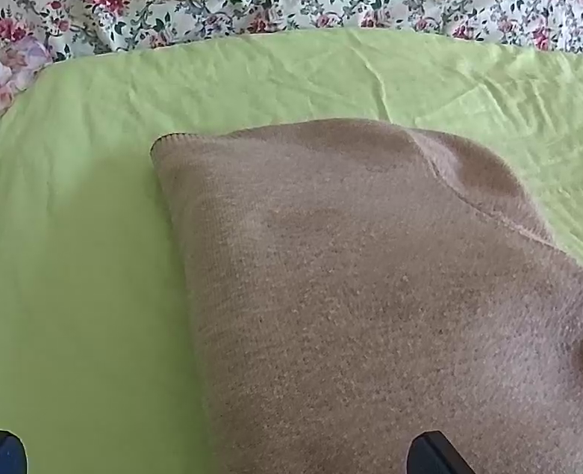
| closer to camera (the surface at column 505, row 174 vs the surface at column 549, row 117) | surface at column 505, row 174 |
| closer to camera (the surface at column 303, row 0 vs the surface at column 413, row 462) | surface at column 413, row 462 |
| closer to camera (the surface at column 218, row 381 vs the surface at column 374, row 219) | surface at column 218, row 381 |
